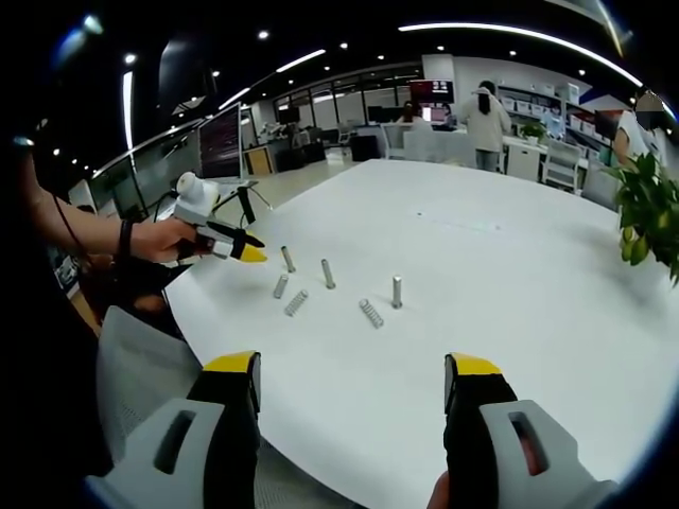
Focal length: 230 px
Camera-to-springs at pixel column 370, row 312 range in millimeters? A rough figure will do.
333 millimetres from the camera.

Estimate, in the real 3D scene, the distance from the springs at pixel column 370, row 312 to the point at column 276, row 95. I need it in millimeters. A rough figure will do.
approx 7225 millimetres

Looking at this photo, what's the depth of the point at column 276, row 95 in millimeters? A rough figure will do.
That's 5137 millimetres.

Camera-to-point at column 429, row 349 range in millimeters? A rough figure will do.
Looks like 271 millimetres.

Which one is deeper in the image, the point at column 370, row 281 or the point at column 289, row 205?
The point at column 289, row 205 lies farther out.

